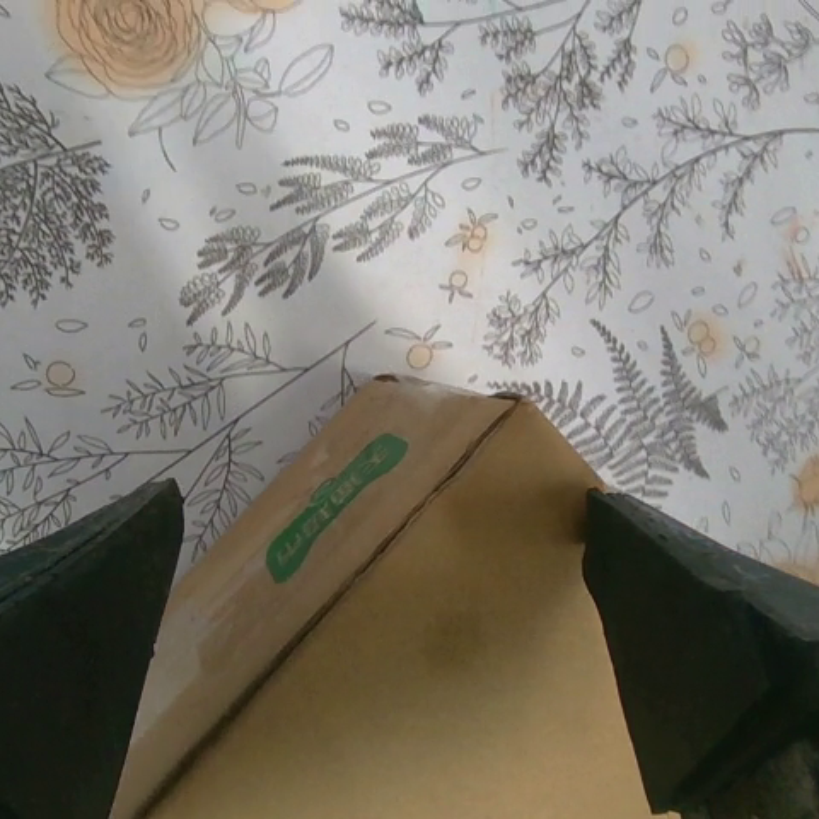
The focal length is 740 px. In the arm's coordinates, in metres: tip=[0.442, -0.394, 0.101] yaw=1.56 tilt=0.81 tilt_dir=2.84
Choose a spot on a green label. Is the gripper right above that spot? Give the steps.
Green label: pixel (381, 456)
Going straight down, the gripper lands at: (381, 509)
Gap right in the image: about 0.004 m
Gap up in the image: about 0.009 m
Image right, in the arm's axes = (cos(yaw), sin(yaw)) = (cos(1.56), sin(1.56)) = (0.011, 1.000)
Image up, in the arm's axes = (-sin(yaw), cos(yaw)) = (-1.000, 0.011)
Move = gap right * image right + gap up * image up = 0.004 * (0.011, 1.000) + 0.009 * (-1.000, 0.011) = (-0.009, 0.004) m
Target = tip + move = (0.442, -0.394) + (-0.009, 0.004) = (0.433, -0.390) m
Distance to move = sqrt((-0.009)^2 + 0.004^2) = 0.010 m
Lined up (within 0.02 m)? 0.010 < 0.02, so yes
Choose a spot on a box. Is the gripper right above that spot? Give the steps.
Box: pixel (381, 678)
Going straight down, the gripper lands at: (381, 509)
Gap right in the image: about -0.007 m
Gap up in the image: about -0.024 m
Image right, in the arm's axes = (cos(yaw), sin(yaw)) = (cos(1.56), sin(1.56)) = (0.011, 1.000)
Image up, in the arm's axes = (-sin(yaw), cos(yaw)) = (-1.000, 0.011)
Move = gap right * image right + gap up * image up = -0.007 * (0.011, 1.000) + (-0.024) * (-1.000, 0.011) = (0.024, -0.007) m
Target = tip + move = (0.442, -0.394) + (0.024, -0.007) = (0.466, -0.401) m
Distance to move = sqrt(0.024^2 + (-0.007)^2) = 0.025 m
Lined up (within 0.02 m)? 0.025 >= 0.02, so no
